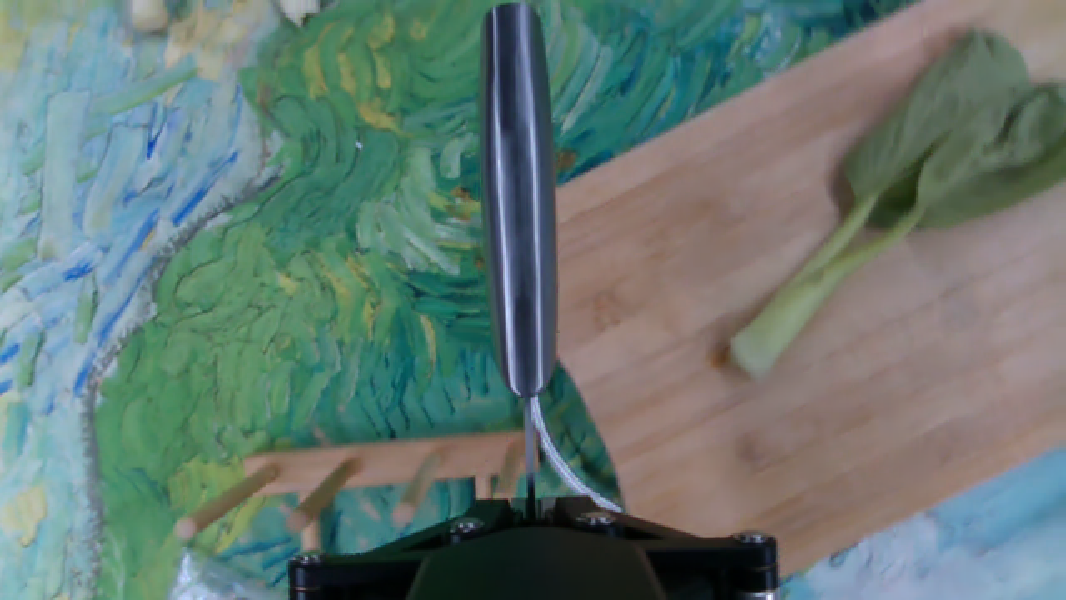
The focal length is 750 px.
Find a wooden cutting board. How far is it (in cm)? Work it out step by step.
Pixel: (700, 300)
Edge pixels: (765, 82), (957, 492)
Size in the image = √((957 − 765)² + (492 − 82)²) = 453 px
Physical size ≈ 22.4 cm
Distance = focal length × physical size ÷ size in the image = 750 × 22.4 ÷ 453 = 37.1 cm
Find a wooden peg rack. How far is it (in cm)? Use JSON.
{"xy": [333, 475], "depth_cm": 35.5}
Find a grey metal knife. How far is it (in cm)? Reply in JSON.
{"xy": [518, 215], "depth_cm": 15.9}
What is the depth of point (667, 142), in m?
0.37
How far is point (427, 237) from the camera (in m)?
0.39
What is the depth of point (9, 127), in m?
0.39
